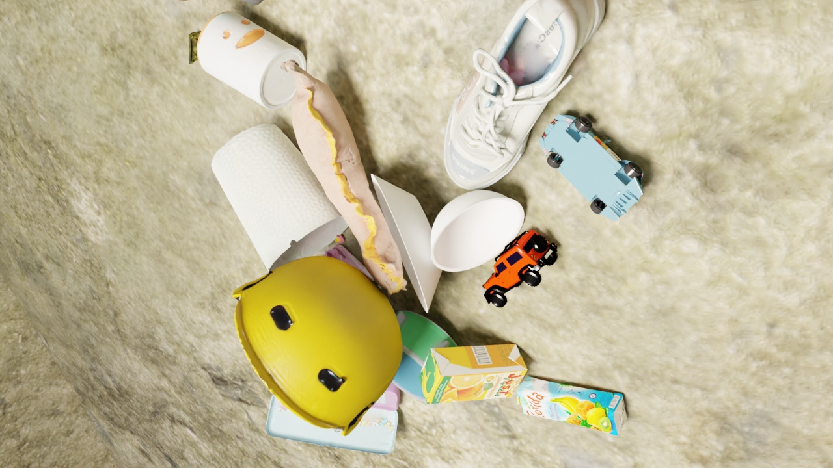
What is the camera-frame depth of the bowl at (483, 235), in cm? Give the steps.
Opposite edges: (431, 230), (520, 230)
Real size parallel to the image plane ≈ 9.6 cm
Size in the image = 520 - 431 = 89 px
Focal length ≈ 600 px
Depth = focal length · real size / size in the image = 600 · 9.6 / 89 = 64.7 cm
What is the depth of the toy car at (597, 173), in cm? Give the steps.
Opposite edges: (550, 123), (633, 205)
Real size parallel to the image plane ≈ 10.9 cm
Size in the image = √((633 - 550)² + (205 - 123)²) = 117 px
Depth = focal length · real size / size in the image = 600 · 10.9 / 117 = 55.9 cm
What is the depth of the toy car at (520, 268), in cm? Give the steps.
Opposite edges: (540, 234), (490, 303)
Real size parallel to the image plane ≈ 9.4 cm
Size in the image = √((540 - 490)² + (303 - 234)²) = 85 px
Depth = focal length · real size / size in the image = 600 · 9.4 / 85 = 66.4 cm
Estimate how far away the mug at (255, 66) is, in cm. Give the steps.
Opposite edges: (191, 37), (292, 98)
Real size parallel to the image plane ≈ 14.4 cm
Size in the image = √((292 - 191)² + (98 - 37)²) = 118 px
Depth = focal length · real size / size in the image = 600 · 14.4 / 118 = 73.2 cm
